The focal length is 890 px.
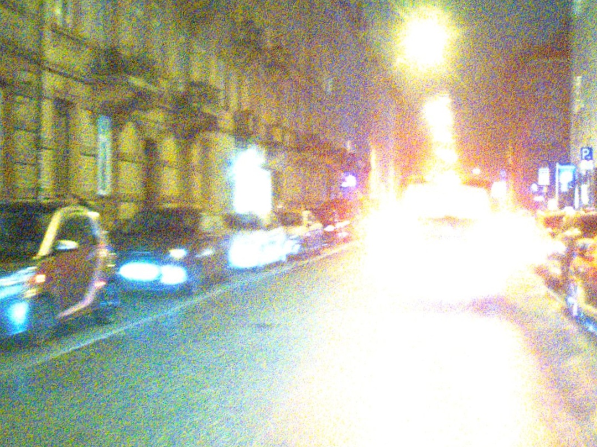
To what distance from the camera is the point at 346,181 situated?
217 feet

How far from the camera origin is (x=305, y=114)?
2145 inches

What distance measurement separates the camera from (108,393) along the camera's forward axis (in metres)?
7.63

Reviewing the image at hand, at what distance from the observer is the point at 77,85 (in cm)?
2229

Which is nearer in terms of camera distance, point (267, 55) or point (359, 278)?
point (359, 278)

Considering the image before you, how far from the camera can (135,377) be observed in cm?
828

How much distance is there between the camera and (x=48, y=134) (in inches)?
822

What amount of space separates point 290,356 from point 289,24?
4188cm

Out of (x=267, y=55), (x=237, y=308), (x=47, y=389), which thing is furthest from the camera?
(x=267, y=55)

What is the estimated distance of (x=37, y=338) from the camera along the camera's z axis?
10.3 m

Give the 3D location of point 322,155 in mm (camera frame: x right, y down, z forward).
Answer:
(1508, -4068, 56195)

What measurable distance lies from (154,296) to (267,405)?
8.87 meters

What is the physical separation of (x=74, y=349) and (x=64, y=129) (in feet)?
41.7

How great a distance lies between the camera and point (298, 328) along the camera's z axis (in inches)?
443

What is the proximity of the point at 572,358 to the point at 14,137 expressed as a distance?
14043 millimetres

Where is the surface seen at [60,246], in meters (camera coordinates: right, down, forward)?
(-2.74, 0.25, 10.72)

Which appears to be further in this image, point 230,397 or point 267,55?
point 267,55

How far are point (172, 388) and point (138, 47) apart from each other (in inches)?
806

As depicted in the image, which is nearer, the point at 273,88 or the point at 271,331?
the point at 271,331

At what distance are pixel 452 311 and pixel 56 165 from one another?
37.8 ft

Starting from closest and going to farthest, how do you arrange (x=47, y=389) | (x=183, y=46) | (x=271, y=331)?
(x=47, y=389) → (x=271, y=331) → (x=183, y=46)

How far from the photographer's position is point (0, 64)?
18665 mm

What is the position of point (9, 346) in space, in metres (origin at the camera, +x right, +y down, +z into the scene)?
(-3.16, 1.29, 10.25)
